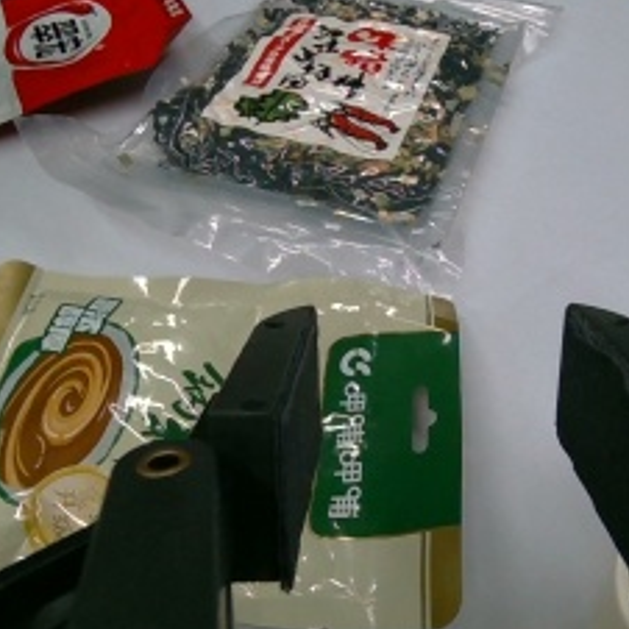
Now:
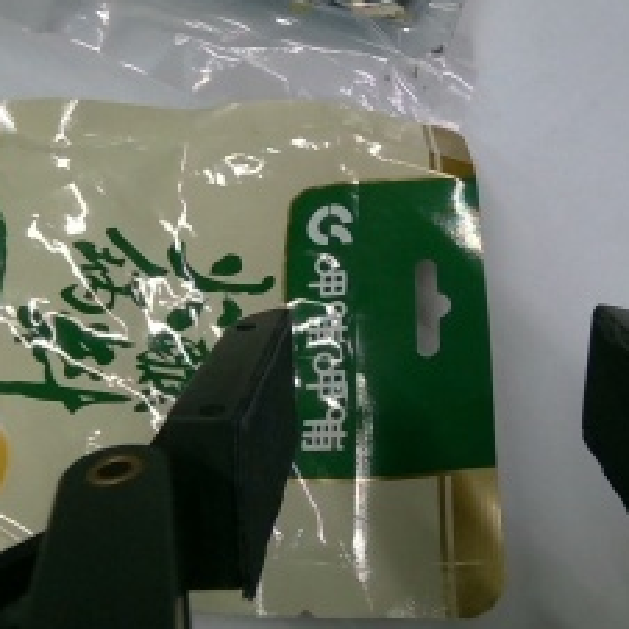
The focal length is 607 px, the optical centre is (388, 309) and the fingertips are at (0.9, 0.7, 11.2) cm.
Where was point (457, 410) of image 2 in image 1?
[437, 488]
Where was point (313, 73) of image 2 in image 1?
[349, 260]
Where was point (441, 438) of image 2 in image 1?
[424, 507]
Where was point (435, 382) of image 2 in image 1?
[423, 470]
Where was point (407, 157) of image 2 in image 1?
[412, 317]
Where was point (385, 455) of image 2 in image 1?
[385, 519]
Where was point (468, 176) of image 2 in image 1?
[454, 330]
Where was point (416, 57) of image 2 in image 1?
[420, 249]
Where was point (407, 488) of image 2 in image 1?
[399, 542]
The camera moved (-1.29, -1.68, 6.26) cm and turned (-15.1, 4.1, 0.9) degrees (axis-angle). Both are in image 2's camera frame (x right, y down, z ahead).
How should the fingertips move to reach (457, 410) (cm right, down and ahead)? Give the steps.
Match in image 1: (437, 488)
Lens distortion: small
Without the rotation = (437, 488) rotated by (15.1, -4.1, -0.9) degrees = (394, 322)
Disparity in y = 322 - 410 = -88 px
Pixels from centre = 322 - 309 = 13 px
Depth = (focal length · move down - pixels from centre · move ahead) / disparity = (607 · (-1.68) - 13 · 6.26) / (-88) = (-1019.76 - 81.38) / (-88) = -1101.14 / (-88) = 12.5 cm
Right of the camera = (x - centre x) · depth / focal length = (457 - 388) · 12.5 / 607 = 1.4 cm
Down from the camera = (y - centre y) · depth / focal length = (410 - 309) · 12.5 / 607 = 2.1 cm
Offset = (right, down, depth) - fingertips = (1.4, 2.1, 12.5) - (0.9, 0.7, 11.2) = (0.5, 1.4, 1.3) cm
Between the fingers? maybe
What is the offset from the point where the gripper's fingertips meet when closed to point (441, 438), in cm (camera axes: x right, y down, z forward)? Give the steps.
Match in image 1: (424, 507)
Lens distortion: small
Without the rotation = (424, 507) rotated by (15.1, -4.1, -0.9) degrees = (381, 340)
Disparity in y = 340 - 438 = -98 px
Pixels from centre = 340 - 309 = 31 px
Depth = (focal length · move down - pixels from centre · move ahead) / disparity = (607 · (-1.68) - 31 · 6.26) / (-98) = (-1019.76 - 194.06) / (-98) = -1213.82 / (-98) = 12.4 cm
Right of the camera = (x - centre x) · depth / focal length = (441 - 388) · 12.4 / 607 = 1.1 cm
Down from the camera = (y - centre y) · depth / focal length = (438 - 309) · 12.4 / 607 = 2.6 cm
Offset = (right, down, depth) - fingertips = (1.1, 2.6, 12.4) - (0.9, 0.7, 11.2) = (0.2, 1.9, 1.2) cm
Between the fingers? no
